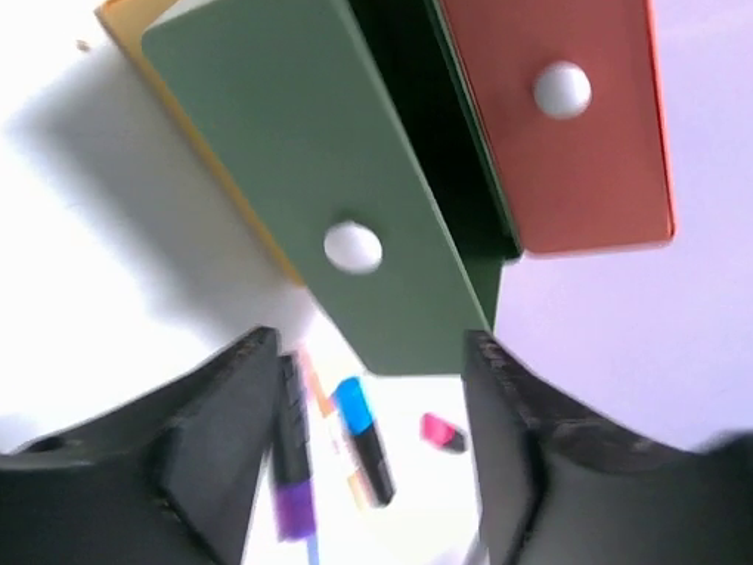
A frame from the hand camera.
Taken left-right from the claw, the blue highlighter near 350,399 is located 2.3 cm to the left.
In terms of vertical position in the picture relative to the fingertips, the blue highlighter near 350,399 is further down.
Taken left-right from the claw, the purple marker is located 5.2 cm to the left.
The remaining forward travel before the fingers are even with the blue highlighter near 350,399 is 10.6 cm.
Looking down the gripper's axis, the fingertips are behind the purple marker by 5.7 cm.
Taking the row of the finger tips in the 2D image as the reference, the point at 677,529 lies below it.
